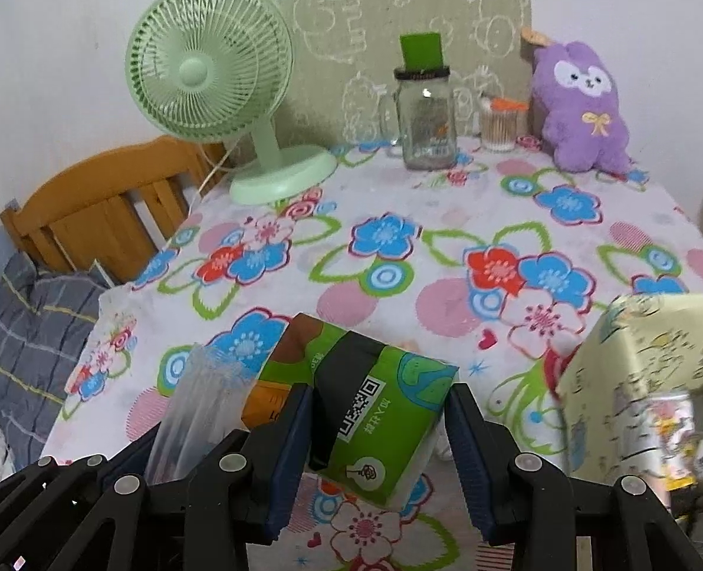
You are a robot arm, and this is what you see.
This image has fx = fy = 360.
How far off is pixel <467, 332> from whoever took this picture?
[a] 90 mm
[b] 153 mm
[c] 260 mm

[c]

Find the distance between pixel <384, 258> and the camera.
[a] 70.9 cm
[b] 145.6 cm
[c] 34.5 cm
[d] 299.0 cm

[c]

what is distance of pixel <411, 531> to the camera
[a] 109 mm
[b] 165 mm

[b]

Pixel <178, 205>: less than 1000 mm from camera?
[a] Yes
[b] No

[a]

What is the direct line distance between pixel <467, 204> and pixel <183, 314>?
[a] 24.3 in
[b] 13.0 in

[b]

